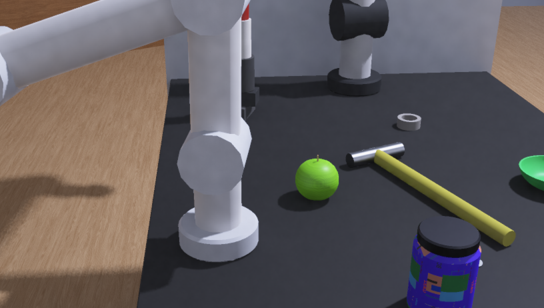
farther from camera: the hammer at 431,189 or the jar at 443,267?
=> I think the hammer.
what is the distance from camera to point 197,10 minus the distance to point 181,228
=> About -14.9 centimeters.
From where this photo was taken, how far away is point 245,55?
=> 127.1 centimeters from the camera.
